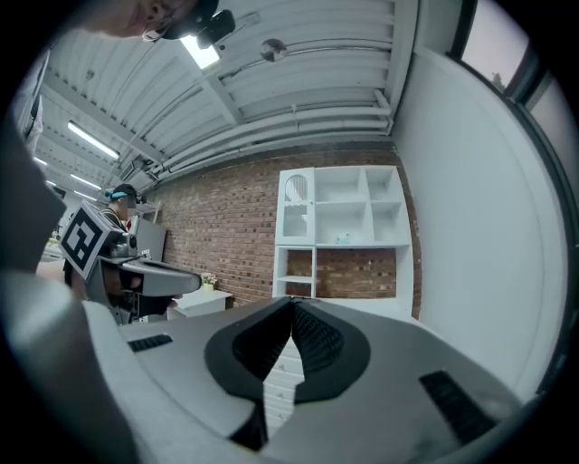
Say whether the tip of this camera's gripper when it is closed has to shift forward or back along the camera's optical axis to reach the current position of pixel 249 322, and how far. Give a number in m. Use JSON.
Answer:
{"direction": "back", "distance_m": 0.044}

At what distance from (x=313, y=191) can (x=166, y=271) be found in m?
1.005

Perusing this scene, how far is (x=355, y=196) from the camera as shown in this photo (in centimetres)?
114.5

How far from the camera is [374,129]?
1.168 meters

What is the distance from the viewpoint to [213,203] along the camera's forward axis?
5.496 feet

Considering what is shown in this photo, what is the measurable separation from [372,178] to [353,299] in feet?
3.533

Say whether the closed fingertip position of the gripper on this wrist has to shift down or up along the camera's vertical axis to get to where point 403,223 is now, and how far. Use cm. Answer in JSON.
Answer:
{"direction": "up", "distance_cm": 10.6}

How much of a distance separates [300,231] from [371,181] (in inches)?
31.97

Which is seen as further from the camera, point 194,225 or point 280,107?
point 194,225

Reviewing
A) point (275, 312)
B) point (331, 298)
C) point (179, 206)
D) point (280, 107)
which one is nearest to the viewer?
point (275, 312)

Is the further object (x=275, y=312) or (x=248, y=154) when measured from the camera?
(x=248, y=154)

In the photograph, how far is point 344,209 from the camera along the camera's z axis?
1.082 m

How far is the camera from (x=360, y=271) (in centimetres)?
110.1

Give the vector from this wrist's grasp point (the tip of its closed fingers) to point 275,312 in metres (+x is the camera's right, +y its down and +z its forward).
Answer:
(-0.003, 0.001, -0.025)

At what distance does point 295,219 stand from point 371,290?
0.906 meters

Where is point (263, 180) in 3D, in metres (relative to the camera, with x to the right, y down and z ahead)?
(-0.317, -0.588, 1.547)

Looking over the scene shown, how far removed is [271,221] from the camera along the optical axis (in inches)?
55.19

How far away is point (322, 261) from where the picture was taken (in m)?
1.197

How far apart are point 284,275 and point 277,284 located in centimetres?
20.2

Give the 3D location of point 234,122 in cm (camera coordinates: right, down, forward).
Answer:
(-69.2, -133.6, 136.9)

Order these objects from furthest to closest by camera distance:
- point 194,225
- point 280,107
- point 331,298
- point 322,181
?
point 194,225
point 280,107
point 322,181
point 331,298

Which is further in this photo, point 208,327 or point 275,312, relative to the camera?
point 275,312

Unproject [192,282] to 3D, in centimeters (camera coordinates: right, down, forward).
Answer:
(-13.2, 7.0, 15.5)

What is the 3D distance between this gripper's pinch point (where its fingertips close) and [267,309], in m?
0.025

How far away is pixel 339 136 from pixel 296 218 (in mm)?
1199

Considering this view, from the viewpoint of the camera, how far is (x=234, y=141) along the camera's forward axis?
1.463 metres

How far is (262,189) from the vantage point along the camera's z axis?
4.984 feet
